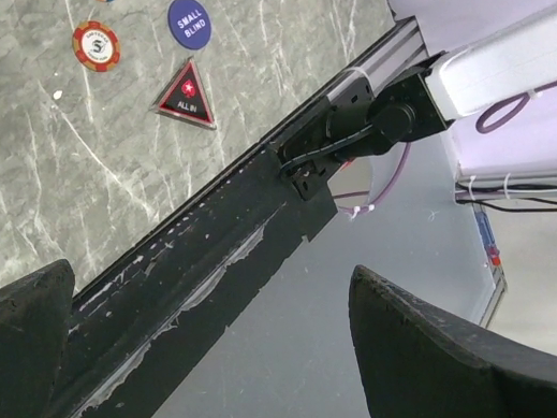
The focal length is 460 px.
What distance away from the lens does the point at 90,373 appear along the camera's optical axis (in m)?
0.349

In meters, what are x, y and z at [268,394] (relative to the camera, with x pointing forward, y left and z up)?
(0.488, 0.011, -0.196)

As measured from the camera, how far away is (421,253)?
0.733 m

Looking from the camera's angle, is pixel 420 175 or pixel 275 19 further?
pixel 420 175

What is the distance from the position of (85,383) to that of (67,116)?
0.683ft

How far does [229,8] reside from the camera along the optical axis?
1.534 ft

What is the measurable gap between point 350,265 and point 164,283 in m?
0.275

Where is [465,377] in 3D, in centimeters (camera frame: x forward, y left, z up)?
(7.9, -3.0, -2.8)

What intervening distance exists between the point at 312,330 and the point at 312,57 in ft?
1.055

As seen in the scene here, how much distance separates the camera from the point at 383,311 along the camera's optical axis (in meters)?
0.118

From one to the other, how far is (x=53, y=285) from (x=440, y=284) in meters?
0.737

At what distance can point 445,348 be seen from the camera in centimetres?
8.6

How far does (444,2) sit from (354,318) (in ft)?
2.278

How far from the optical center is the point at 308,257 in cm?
54.0

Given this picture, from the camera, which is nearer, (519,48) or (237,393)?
(519,48)

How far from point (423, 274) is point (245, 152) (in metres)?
0.399

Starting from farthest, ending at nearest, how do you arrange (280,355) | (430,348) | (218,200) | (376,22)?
(376,22)
(280,355)
(218,200)
(430,348)

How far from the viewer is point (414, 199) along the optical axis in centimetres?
72.2

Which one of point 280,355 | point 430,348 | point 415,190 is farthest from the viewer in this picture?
point 415,190

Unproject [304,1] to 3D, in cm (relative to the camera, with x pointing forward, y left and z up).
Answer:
(55.4, -2.9, 24.4)

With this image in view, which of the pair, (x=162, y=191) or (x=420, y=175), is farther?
(x=420, y=175)

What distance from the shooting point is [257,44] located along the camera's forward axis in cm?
49.5

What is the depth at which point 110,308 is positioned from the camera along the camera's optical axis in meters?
0.364
